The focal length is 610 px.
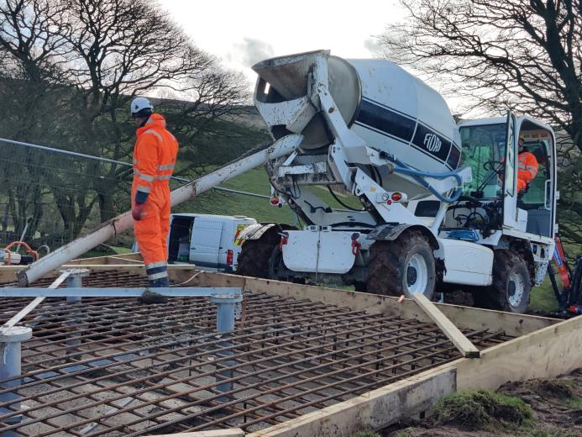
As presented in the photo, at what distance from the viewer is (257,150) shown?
6.89 metres

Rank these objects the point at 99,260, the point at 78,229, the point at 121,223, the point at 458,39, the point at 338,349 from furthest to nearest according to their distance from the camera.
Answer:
the point at 458,39 → the point at 78,229 → the point at 99,260 → the point at 121,223 → the point at 338,349

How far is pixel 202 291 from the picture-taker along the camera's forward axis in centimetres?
409

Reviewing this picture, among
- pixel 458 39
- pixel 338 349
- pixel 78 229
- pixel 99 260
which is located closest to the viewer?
pixel 338 349

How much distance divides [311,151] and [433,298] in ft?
7.90

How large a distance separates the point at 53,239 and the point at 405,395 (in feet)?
25.6

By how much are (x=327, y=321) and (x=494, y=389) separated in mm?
1486

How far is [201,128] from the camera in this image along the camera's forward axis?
18766 mm

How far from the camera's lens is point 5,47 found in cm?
1490

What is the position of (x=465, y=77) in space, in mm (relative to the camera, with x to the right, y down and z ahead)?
(4039, -3252, 14219)

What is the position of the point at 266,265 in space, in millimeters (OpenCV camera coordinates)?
(-313, 611, 7914)

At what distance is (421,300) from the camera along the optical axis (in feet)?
16.1

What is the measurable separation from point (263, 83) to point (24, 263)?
3568mm

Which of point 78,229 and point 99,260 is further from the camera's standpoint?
point 78,229

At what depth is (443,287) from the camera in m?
8.24

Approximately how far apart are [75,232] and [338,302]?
566 centimetres

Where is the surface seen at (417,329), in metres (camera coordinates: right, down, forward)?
(0.99, 0.87, 4.80)

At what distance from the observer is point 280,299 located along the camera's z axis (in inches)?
227

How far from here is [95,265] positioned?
259 inches

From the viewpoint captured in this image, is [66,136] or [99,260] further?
[66,136]

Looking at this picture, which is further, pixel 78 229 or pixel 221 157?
pixel 221 157

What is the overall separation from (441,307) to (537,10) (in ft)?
34.5

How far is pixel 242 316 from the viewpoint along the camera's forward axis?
4.58 metres
